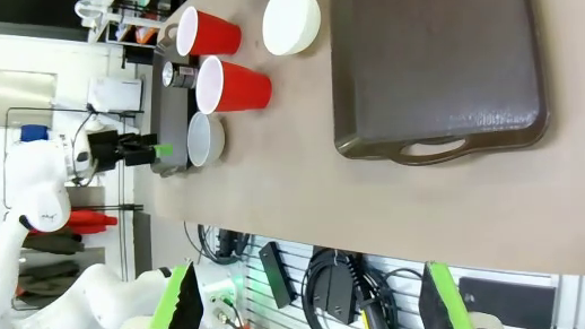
**How long is the cup seen at x=227, y=86 physically? Report lengths in centimeters.**
13.1

**The cup seen at x=227, y=86 width? Report lengths in centimeters.**
7.5

**What's the distance from my viewpoint to the cup seen at x=227, y=86? Report lengths in centimeters.**
63.9

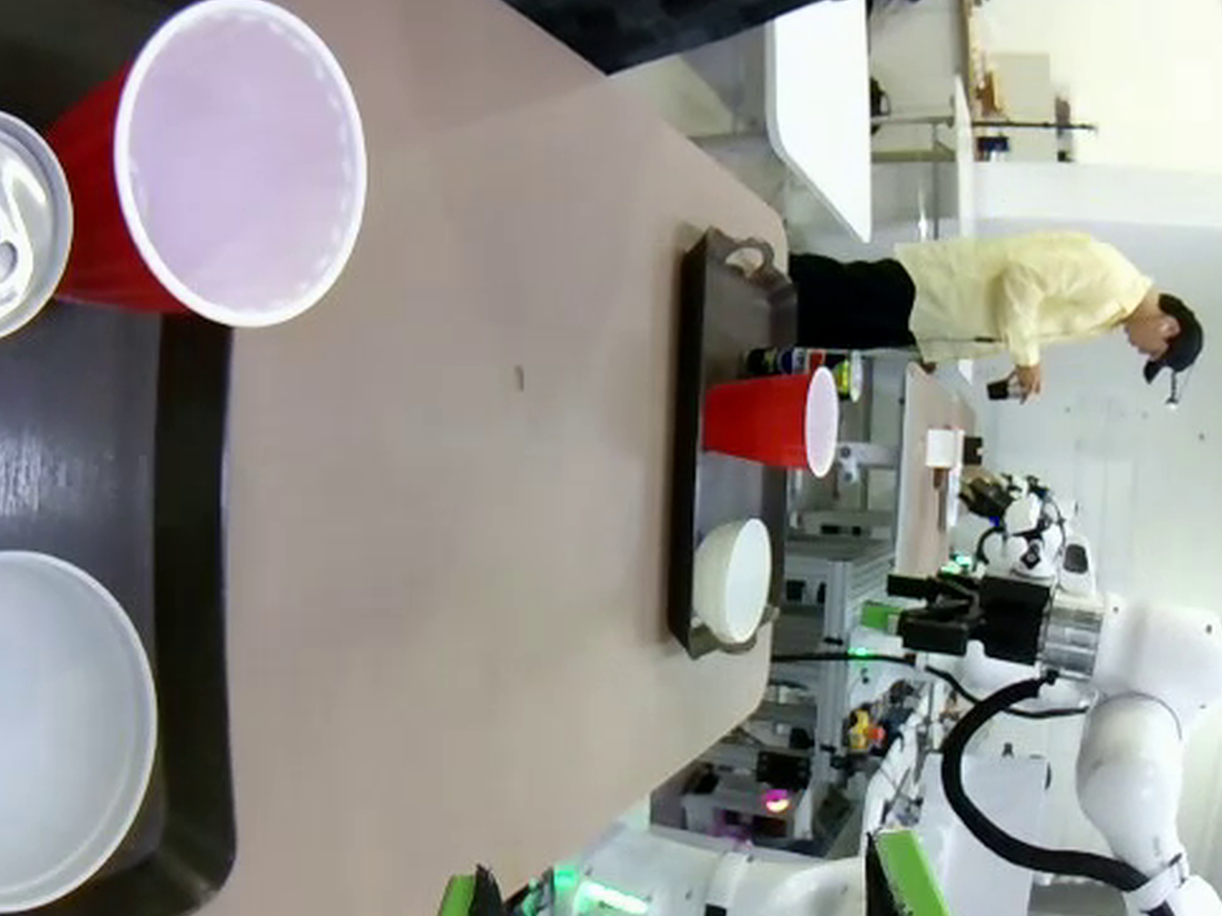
**What's the distance from my viewpoint to the bowl seen at x=1, y=704? Report lengths in centimeters.**
26.7

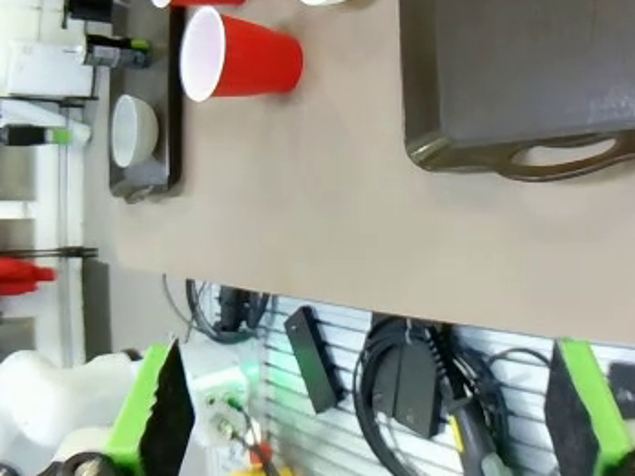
**What's the distance from my viewpoint to the bowl seen at x=134, y=119? Report lengths in centimeters.**
98.5

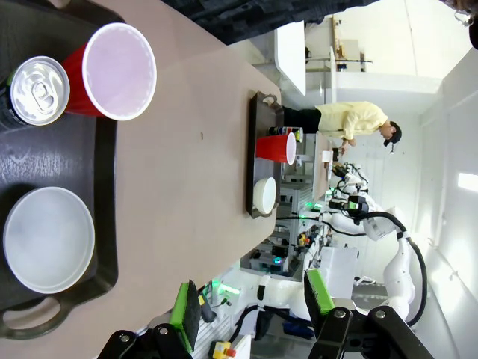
**What's the distance from my viewpoint to the cup seen at x=278, y=147? Report lengths in centimeters.**
79.5

